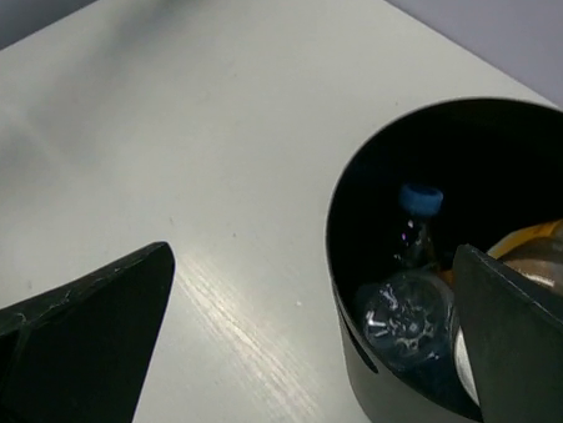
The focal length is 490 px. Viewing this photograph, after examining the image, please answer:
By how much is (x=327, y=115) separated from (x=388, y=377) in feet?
1.434

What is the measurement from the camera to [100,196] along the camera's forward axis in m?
0.603

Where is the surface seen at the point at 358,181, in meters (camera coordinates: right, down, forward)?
(0.048, -0.019, 0.299)

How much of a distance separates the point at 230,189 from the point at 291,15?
317 mm

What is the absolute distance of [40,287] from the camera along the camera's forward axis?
0.551 meters

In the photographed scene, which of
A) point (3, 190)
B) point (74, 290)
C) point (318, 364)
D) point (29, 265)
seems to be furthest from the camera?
point (3, 190)

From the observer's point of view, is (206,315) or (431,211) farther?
(206,315)

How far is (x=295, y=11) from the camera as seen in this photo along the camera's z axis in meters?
0.738

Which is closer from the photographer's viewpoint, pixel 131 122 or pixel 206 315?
pixel 206 315

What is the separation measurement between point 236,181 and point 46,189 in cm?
23.2

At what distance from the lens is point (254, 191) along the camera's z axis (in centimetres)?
58.0

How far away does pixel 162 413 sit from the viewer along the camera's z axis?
46.8cm

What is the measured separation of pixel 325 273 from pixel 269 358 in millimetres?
102

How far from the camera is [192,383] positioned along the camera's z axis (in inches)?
18.84

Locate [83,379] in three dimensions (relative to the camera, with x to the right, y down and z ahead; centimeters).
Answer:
(-4.0, 3.4, 10.4)

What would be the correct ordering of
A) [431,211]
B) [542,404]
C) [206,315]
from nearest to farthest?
[542,404]
[431,211]
[206,315]

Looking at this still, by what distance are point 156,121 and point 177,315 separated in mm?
269

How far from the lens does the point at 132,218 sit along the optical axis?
580 mm

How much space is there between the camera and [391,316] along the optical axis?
0.942 feet

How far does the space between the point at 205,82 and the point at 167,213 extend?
0.207m

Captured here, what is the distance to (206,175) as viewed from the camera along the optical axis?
1.968ft

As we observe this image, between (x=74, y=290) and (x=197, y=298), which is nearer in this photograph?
(x=74, y=290)

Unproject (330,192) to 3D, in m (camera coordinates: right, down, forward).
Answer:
(0.057, -0.022, 0.566)
